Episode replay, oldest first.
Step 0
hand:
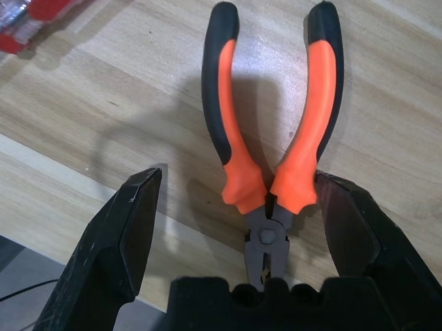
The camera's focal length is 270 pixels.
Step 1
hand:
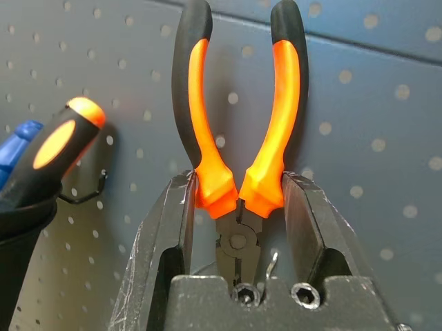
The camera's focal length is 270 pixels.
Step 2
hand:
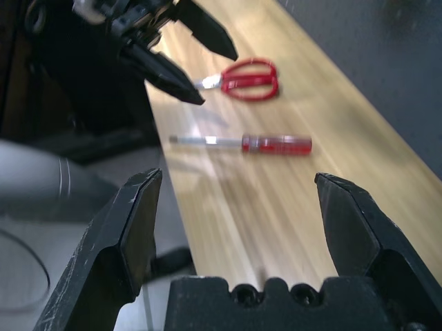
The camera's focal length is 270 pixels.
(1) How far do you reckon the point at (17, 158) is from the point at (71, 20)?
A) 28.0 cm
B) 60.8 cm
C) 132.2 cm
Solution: B) 60.8 cm
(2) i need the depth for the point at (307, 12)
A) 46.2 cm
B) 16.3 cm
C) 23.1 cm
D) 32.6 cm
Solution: A) 46.2 cm
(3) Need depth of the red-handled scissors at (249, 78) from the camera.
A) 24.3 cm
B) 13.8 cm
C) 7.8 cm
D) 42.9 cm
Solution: D) 42.9 cm
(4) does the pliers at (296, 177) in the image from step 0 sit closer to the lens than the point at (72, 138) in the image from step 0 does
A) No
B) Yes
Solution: B) Yes
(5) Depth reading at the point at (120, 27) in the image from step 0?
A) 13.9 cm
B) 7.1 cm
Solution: A) 13.9 cm
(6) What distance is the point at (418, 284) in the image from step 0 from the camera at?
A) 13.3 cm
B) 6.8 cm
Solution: B) 6.8 cm
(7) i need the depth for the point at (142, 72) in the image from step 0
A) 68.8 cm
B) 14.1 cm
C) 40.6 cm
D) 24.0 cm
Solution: B) 14.1 cm
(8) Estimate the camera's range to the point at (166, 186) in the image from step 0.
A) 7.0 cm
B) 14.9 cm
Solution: B) 14.9 cm
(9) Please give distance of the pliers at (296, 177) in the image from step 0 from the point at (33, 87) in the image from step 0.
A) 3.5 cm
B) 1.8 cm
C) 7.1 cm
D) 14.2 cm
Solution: D) 14.2 cm
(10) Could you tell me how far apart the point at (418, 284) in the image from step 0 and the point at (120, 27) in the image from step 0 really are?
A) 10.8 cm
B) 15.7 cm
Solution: B) 15.7 cm
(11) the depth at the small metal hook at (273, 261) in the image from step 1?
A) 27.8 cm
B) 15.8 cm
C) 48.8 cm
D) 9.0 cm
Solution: B) 15.8 cm
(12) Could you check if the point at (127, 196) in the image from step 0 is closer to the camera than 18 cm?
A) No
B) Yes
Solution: B) Yes
